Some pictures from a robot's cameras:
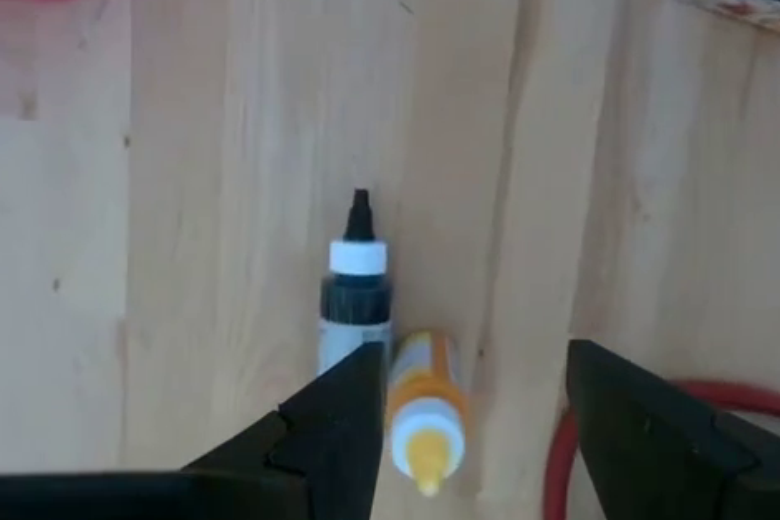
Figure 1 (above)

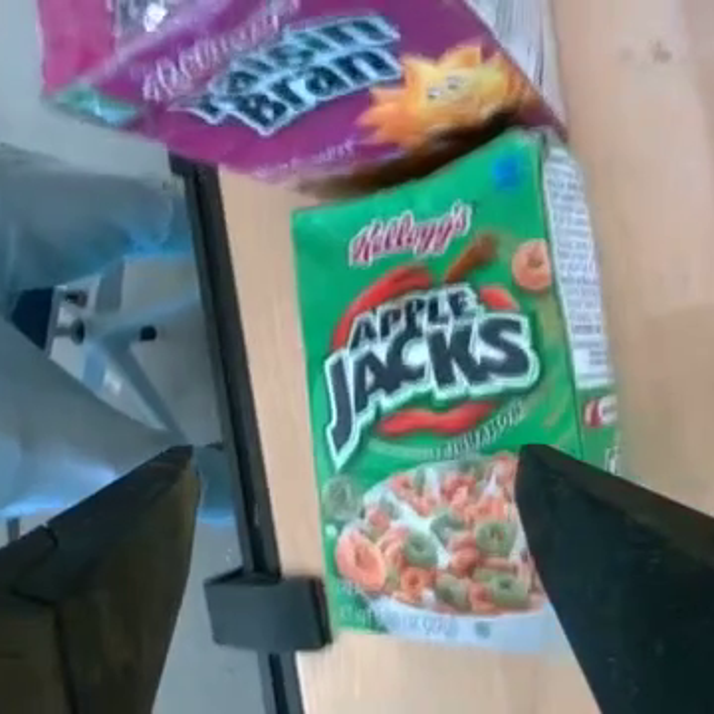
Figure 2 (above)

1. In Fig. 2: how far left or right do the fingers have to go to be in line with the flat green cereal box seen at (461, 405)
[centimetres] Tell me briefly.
It comes to 2.9 cm to the right.
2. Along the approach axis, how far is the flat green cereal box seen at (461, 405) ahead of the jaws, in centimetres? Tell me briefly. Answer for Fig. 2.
Estimated 4.1 cm.
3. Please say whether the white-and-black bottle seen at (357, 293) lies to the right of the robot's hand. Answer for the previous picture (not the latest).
no
